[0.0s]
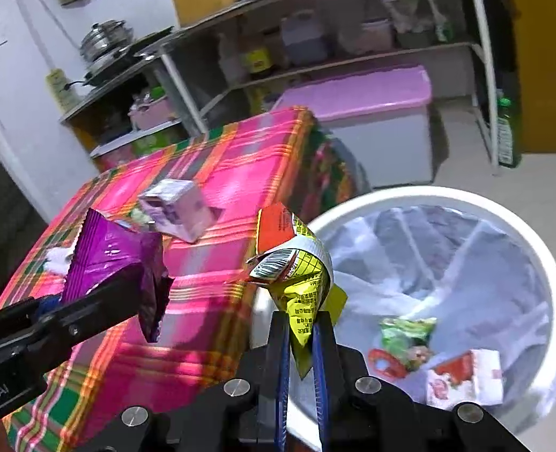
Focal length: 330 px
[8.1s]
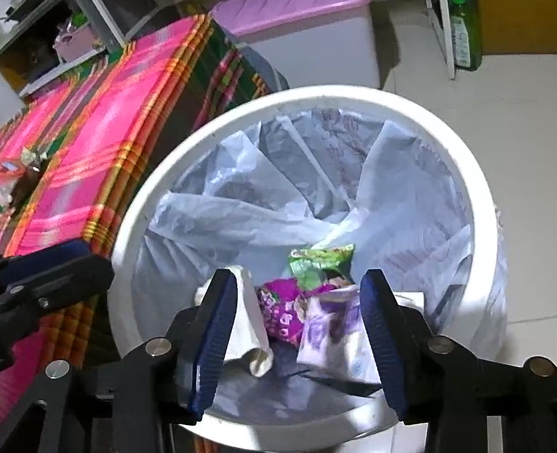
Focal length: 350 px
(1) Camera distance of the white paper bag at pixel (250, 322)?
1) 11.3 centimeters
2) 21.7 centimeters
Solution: 2) 21.7 centimeters
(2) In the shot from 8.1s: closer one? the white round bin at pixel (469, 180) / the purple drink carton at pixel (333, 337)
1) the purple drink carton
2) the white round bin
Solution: 2) the white round bin
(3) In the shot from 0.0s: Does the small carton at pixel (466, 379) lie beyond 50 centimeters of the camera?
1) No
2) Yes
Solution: 1) No
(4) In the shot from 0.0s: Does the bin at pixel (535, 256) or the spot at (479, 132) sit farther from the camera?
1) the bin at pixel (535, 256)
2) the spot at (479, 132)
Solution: 2) the spot at (479, 132)
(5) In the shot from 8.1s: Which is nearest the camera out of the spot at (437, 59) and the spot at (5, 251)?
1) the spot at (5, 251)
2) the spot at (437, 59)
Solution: 1) the spot at (5, 251)
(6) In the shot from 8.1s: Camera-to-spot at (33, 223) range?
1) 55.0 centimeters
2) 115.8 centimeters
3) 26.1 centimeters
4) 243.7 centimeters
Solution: 3) 26.1 centimeters
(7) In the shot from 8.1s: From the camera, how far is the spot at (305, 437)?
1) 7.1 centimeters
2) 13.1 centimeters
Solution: 2) 13.1 centimeters
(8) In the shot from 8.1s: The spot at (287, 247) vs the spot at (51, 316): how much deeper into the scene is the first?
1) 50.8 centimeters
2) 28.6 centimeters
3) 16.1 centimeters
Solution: 3) 16.1 centimeters
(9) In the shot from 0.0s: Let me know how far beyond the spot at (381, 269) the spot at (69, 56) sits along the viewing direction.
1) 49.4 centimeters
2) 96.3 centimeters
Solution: 2) 96.3 centimeters
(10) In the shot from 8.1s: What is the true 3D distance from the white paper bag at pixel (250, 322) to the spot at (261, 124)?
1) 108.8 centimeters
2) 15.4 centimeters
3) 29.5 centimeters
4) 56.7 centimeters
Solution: 2) 15.4 centimeters
